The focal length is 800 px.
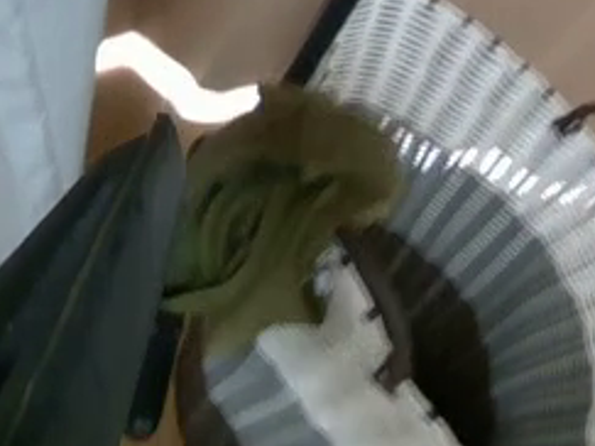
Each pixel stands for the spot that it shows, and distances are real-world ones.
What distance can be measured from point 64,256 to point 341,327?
44.6cm

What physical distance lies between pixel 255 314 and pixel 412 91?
0.337 m

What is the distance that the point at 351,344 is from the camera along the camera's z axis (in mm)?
555

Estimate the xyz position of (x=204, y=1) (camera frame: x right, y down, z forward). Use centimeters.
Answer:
(-10.4, -25.7, 93.7)

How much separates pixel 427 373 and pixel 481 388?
75 millimetres

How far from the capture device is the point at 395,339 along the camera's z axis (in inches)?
20.90

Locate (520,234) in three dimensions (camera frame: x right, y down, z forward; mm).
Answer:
(242, 13, 834)

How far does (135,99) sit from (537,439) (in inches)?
24.95

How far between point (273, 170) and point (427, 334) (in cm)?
49.2

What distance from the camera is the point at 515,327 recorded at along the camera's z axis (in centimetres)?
87.5

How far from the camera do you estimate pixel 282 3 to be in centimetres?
90.9

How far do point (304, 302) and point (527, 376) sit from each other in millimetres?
402

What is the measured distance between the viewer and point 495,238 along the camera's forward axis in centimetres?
86.4

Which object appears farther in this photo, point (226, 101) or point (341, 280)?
point (226, 101)

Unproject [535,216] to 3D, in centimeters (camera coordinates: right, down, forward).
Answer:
(25.0, -0.6, 80.5)

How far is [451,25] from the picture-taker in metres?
0.733

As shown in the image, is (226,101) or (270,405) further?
(226,101)

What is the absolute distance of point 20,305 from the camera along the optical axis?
11.0cm

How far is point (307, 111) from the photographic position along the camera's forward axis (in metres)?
0.556

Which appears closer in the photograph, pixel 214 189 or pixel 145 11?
pixel 214 189

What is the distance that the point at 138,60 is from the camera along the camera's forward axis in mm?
1031
